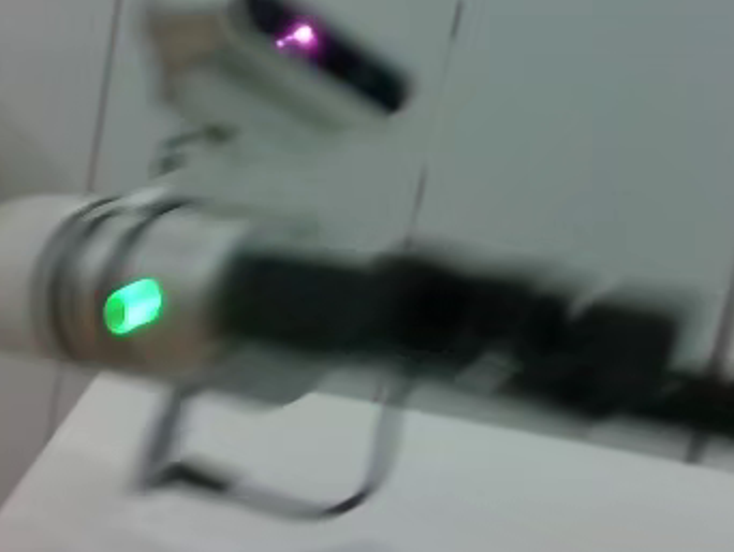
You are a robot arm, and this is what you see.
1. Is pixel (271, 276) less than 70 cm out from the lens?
Yes.
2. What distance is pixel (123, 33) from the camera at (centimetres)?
130.9 cm.
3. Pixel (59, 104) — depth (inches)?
52.4 in.
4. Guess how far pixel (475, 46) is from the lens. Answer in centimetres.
124.8 cm.
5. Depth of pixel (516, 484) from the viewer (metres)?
0.693 m.
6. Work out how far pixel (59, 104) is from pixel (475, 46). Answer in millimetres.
424 mm.
